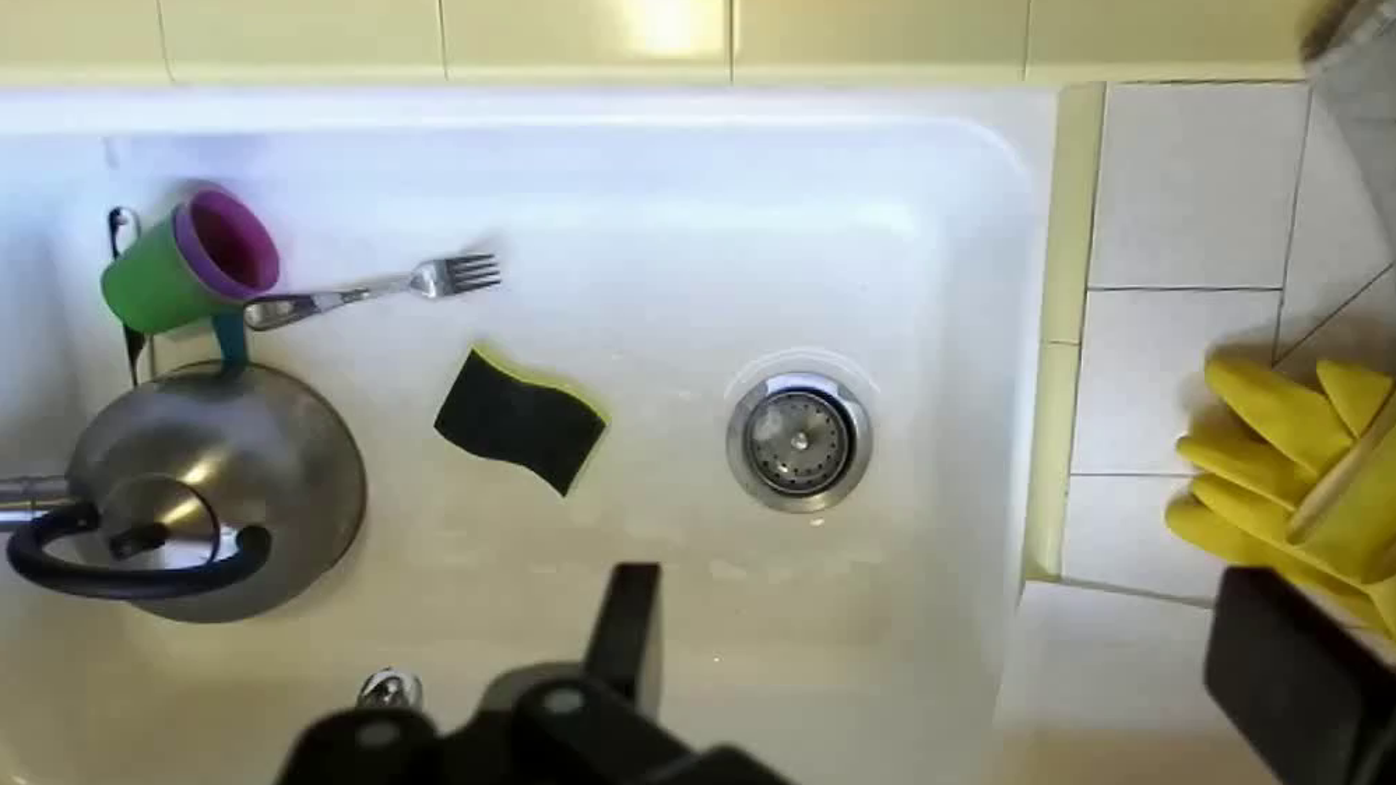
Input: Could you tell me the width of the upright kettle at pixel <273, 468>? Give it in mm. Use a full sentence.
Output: To fit around the upright kettle at pixel <273, 468>, the fingers should spread 161 mm.
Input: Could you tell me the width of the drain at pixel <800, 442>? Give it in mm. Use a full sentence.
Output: To fit around the drain at pixel <800, 442>, the fingers should spread 109 mm.
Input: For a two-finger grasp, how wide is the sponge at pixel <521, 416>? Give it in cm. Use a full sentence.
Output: The sponge at pixel <521, 416> is roughly 6.8 cm across.
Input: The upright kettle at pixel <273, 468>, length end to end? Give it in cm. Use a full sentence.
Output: The span of the upright kettle at pixel <273, 468> along its longest direction is 24.0 cm.
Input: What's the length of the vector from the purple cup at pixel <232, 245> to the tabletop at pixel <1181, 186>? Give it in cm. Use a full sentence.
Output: In the real scene, the purple cup at pixel <232, 245> and the tabletop at pixel <1181, 186> are separated by 63.9 cm, point to point.
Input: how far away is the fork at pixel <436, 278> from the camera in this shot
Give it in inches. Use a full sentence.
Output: The z-distance from the camera to the fork at pixel <436, 278> is 30.0 in.
